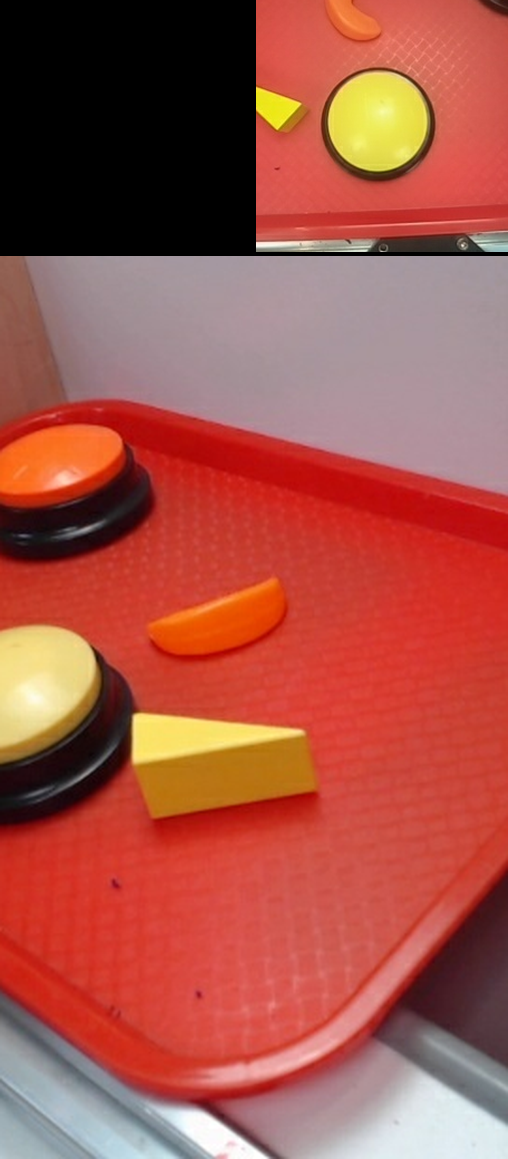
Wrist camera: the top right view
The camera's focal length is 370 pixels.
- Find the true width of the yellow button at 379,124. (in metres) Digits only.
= 0.080
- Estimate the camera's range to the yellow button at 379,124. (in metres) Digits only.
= 0.259
